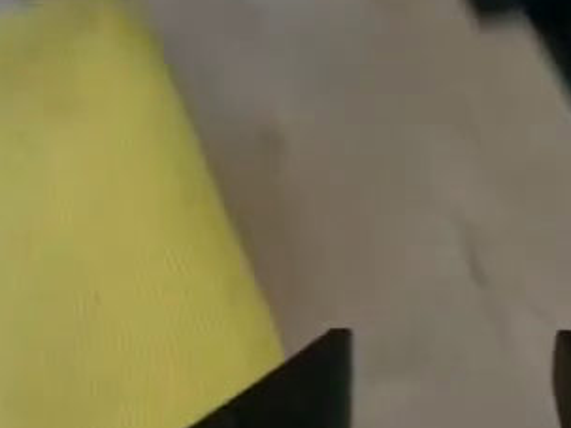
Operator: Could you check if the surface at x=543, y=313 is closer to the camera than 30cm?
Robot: yes
